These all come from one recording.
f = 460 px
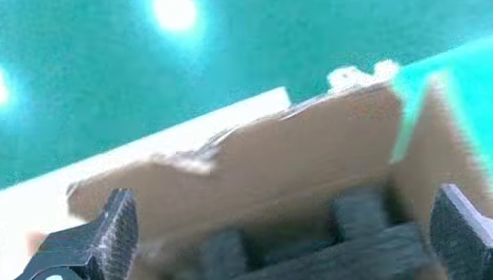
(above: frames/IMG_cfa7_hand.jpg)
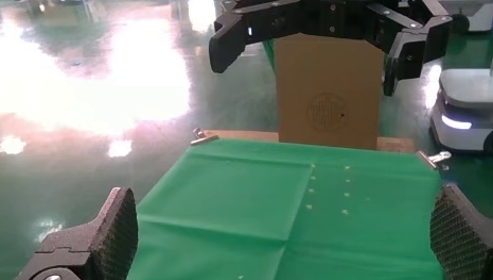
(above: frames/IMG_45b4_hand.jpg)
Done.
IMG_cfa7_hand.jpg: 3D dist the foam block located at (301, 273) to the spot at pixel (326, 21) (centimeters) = 33.1
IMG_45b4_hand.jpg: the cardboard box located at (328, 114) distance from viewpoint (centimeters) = 165.4
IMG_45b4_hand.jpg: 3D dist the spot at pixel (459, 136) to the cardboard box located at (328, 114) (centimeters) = 77.6
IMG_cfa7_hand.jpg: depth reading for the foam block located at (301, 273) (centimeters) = 26.8
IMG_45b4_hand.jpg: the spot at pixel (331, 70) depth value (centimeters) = 157.5
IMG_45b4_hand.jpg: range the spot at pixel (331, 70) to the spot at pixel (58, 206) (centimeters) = 135.4
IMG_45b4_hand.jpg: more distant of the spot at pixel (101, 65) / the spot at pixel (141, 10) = spot at pixel (141, 10)
